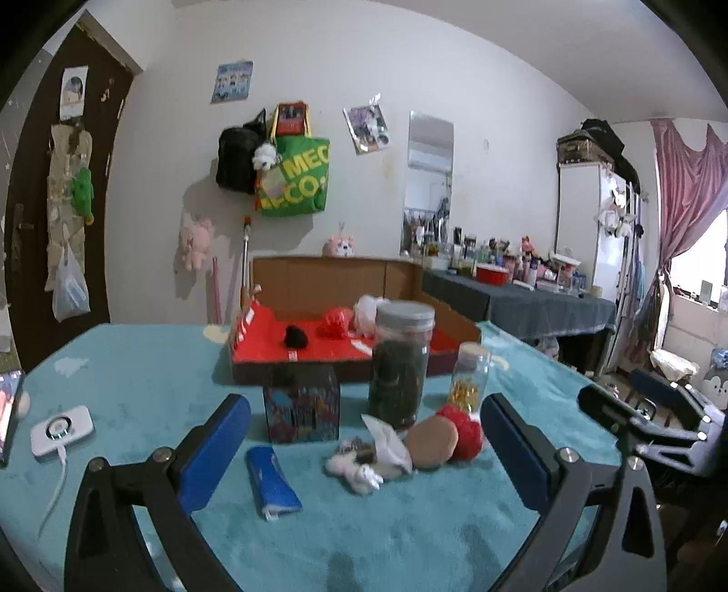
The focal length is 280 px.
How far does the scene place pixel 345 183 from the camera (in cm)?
131.6

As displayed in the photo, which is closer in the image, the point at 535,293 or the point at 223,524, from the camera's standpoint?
the point at 223,524

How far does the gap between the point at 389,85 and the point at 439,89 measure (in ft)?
1.088

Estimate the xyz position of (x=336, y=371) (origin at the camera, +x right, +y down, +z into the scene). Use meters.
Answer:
(-0.035, 0.070, 0.344)

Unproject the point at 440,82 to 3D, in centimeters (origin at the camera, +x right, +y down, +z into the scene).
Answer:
(47.3, -145.1, 123.2)

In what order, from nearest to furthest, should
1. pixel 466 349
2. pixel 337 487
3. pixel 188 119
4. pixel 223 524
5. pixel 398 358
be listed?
1. pixel 223 524
2. pixel 337 487
3. pixel 398 358
4. pixel 466 349
5. pixel 188 119

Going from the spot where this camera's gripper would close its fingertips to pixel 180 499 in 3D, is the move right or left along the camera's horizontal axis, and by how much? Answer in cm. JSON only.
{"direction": "left", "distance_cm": 5.0}

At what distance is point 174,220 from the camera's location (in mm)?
1141

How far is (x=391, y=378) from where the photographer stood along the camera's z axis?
0.258m

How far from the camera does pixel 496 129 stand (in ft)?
4.593

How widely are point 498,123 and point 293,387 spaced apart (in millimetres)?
2033

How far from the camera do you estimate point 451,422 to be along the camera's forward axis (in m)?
0.237

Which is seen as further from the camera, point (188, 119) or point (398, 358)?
point (188, 119)

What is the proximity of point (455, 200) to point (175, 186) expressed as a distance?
1.568 meters

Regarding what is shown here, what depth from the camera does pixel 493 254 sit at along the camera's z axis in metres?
1.486

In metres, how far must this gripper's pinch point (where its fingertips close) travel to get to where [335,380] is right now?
0.115

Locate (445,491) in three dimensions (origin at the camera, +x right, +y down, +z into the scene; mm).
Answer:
(67, 146, 192)

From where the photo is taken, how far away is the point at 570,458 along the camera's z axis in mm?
57

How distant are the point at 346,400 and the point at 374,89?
1.613m

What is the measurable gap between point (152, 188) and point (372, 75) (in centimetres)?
136.3

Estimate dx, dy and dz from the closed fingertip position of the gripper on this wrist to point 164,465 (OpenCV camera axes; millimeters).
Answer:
(-57, 8, -75)

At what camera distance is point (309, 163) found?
3.521 ft

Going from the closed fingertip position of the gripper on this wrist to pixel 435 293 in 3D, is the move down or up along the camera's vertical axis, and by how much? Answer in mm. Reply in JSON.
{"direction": "up", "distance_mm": 140}

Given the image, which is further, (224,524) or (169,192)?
(169,192)

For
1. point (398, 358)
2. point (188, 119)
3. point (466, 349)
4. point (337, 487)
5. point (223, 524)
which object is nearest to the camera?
point (223, 524)

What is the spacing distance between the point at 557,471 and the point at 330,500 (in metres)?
0.178

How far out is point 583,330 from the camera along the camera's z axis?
1141mm
